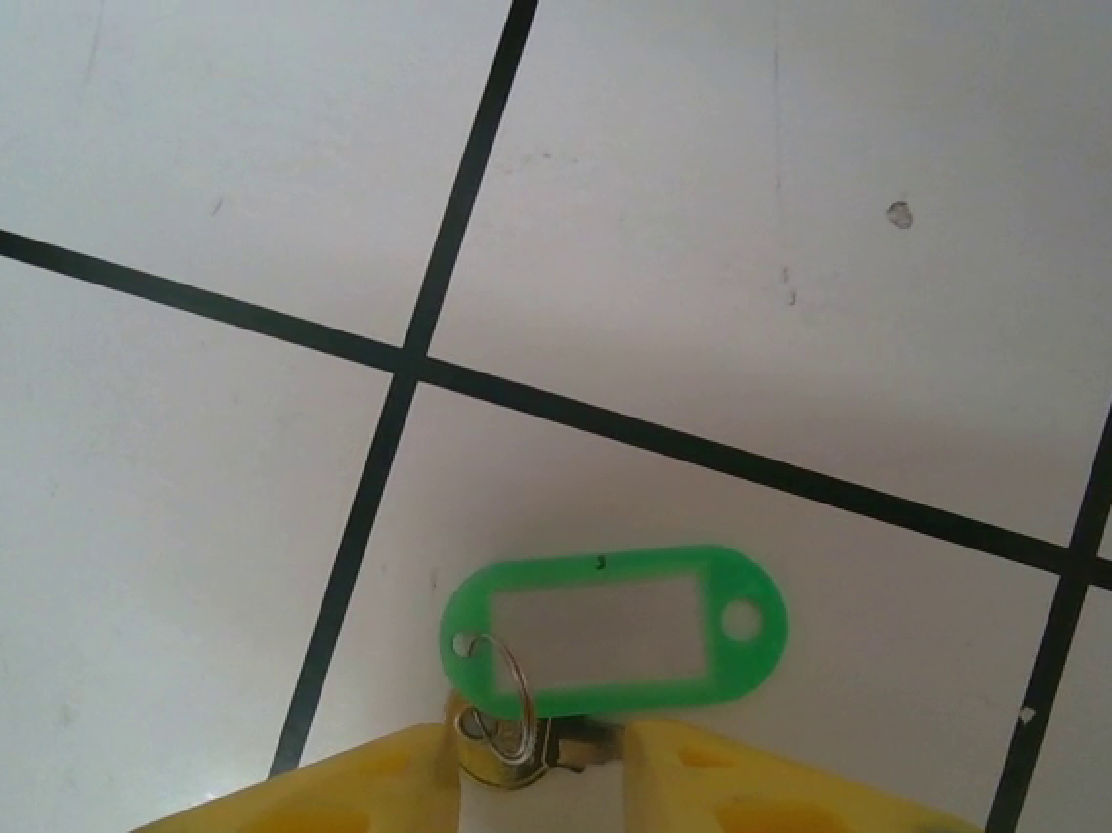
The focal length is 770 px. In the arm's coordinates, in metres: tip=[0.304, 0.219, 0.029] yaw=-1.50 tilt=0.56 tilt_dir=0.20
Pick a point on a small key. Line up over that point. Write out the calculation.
Small key: at (501, 749)
Where the gripper would land: (549, 727)
Error right in the image: about -0.007 m
Error up in the image: about -0.003 m
Image right, in the arm's axes = (cos(yaw), sin(yaw)) = (cos(-1.50), sin(-1.50)) = (0.071, -0.997)
Image up, in the arm's axes = (-sin(yaw), cos(yaw)) = (0.997, 0.071)
Move = error right * image right + error up * image up = -0.007 * (0.071, -0.997) + (-0.003) * (0.997, 0.071) = (-0.003, 0.007) m
Target = tip + move = (0.304, 0.219) + (-0.003, 0.007) = (0.301, 0.226) m
Distance to move = sqrt((-0.003)^2 + 0.007^2) = 0.008 m
Lined up before moving (within 0.02 m)? 0.008 < 0.02, so yes
